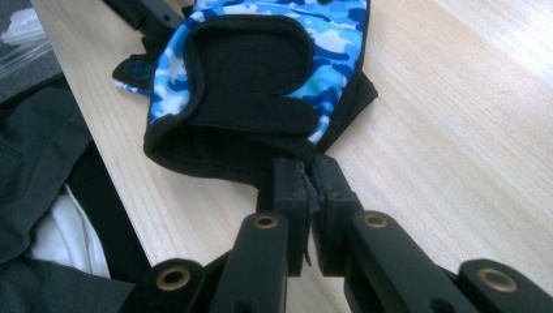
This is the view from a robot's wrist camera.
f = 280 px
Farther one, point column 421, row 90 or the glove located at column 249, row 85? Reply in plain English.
Of point column 421, row 90 and the glove located at column 249, row 85, the more distant from the viewpoint is point column 421, row 90.
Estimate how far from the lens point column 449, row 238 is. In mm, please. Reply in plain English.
In this image, the depth of point column 449, row 238 is roughly 109 mm.
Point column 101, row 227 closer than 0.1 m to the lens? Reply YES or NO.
NO
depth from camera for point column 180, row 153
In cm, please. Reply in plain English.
The estimated depth of point column 180, row 153 from the camera is 9.4 cm.
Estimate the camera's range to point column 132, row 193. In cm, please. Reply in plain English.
The range from the camera to point column 132, row 193 is 12.9 cm.
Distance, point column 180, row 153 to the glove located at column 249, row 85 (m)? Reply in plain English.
The distance separating point column 180, row 153 and the glove located at column 249, row 85 is roughly 0.033 m.
